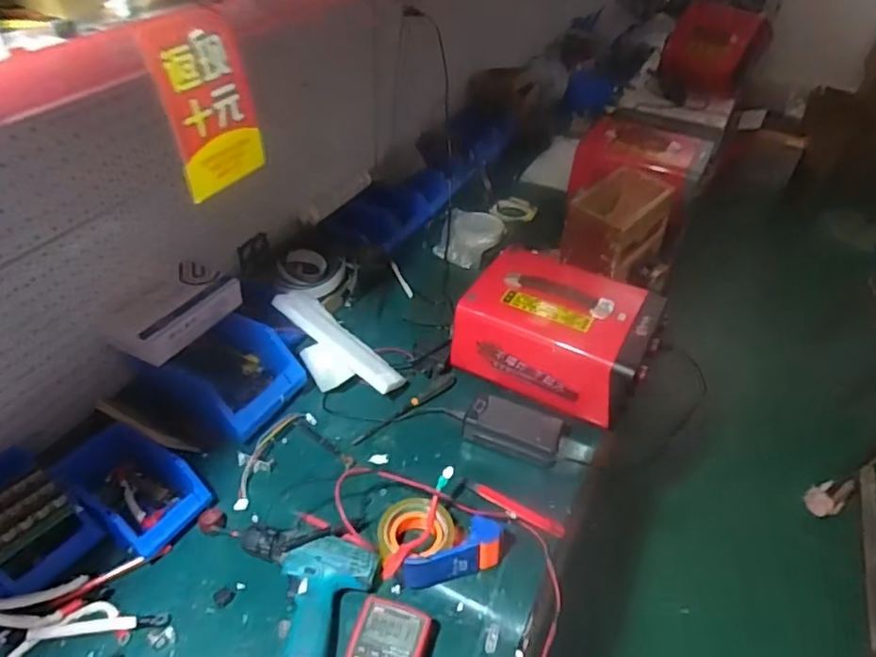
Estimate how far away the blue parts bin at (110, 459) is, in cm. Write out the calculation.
Endpoints: (87, 440), (181, 534)
Physical size ≈ 18.0 cm
Apparent size = sqrt((181 - 87)^2 + (534 - 440)^2) = 133 px
Focal length ≈ 610 px
Distance from the camera = focal length * physical size / apparent size = 610 * 18.0 / 133 = 82.6 cm
